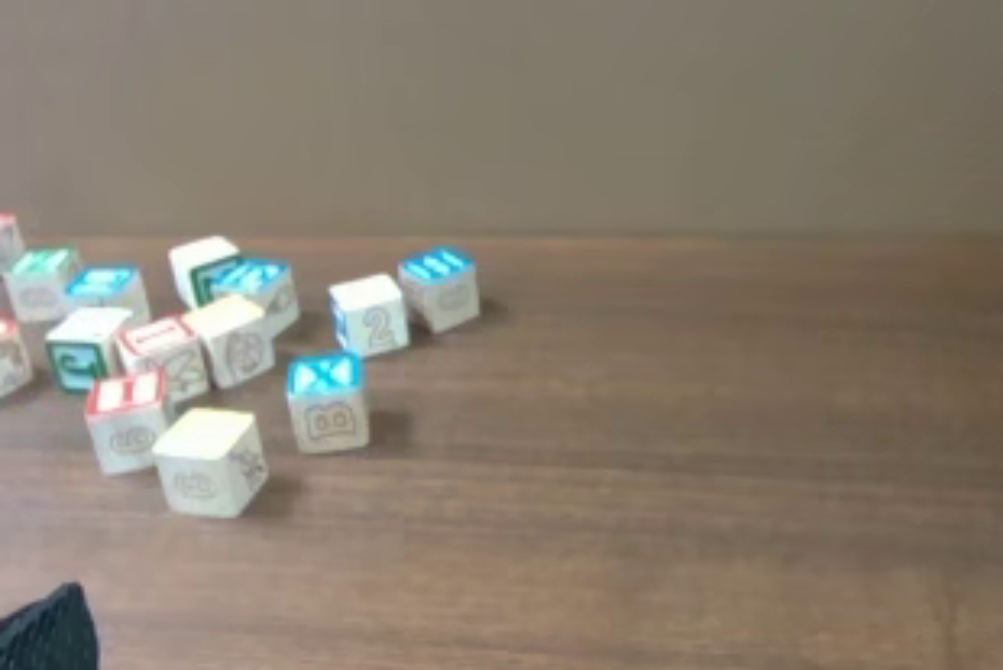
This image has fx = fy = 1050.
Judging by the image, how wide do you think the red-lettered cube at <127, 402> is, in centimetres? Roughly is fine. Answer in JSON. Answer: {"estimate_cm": 3}
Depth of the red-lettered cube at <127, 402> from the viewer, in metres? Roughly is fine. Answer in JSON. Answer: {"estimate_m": 0.44}
